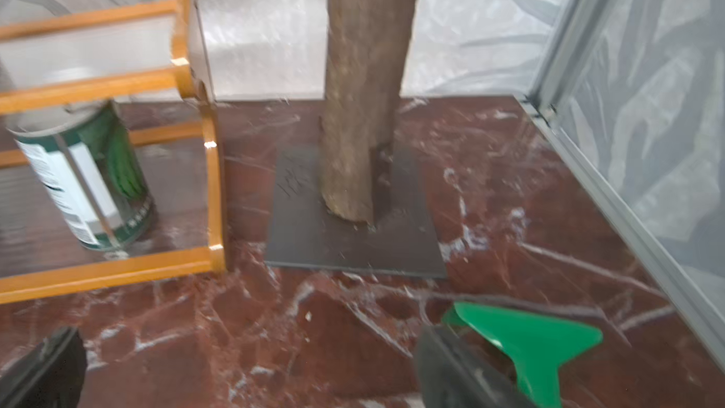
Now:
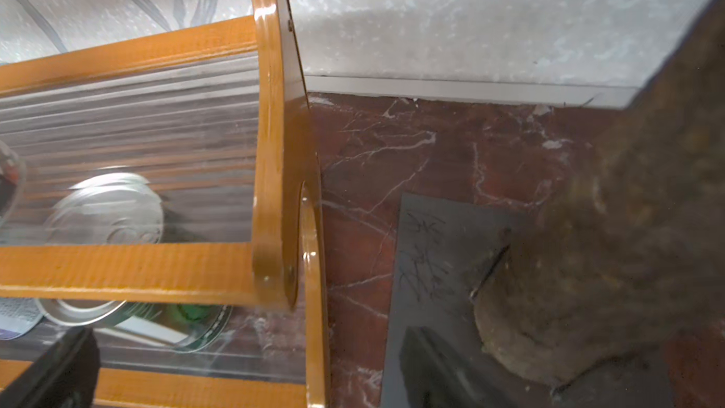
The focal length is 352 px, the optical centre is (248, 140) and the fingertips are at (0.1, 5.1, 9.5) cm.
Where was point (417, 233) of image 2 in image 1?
[288, 164]
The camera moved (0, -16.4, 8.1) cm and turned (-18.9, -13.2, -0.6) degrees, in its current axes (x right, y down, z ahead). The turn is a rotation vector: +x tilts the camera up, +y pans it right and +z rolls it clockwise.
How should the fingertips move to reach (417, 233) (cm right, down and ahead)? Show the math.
In image 1: (288, 164)
Lens distortion: small
Without the rotation = (288, 164) rotated by (18.9, 13.2, 0.6) degrees = (378, 44)
Parallax in y = 44 - 233 = -189 px
Pixels from centre = 44 - 140 = -96 px
Depth = (focal length × move down - pixels from centre × move ahead) / parallax = (352 × (-16.4) - (-96) × 8.1) / (-189) = (-5772.8 - (-777.6)) / (-189) = -4995.2 / (-189) = 26.4 cm
Right of the camera ≈ 12.7 cm
Down from the camera ≈ 6.5 cm
From the fingertips = (right, down, depth) - fingertips = (12.7, 6.5, 26.4) - (0.1, 5.1, 9.5) = (12.6, 1.4, 16.9) cm
Would the fingertips close on that exact spot? no
